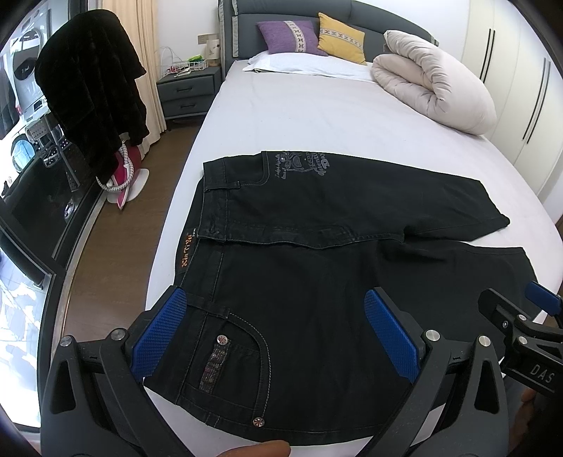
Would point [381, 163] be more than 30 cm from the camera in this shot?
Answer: yes
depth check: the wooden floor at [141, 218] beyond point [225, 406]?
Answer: yes
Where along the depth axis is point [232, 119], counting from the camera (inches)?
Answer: 22 in
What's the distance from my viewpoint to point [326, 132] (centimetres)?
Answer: 53 cm
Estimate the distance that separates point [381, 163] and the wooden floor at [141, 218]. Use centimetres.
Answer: 120 cm
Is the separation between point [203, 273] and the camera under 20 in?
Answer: yes
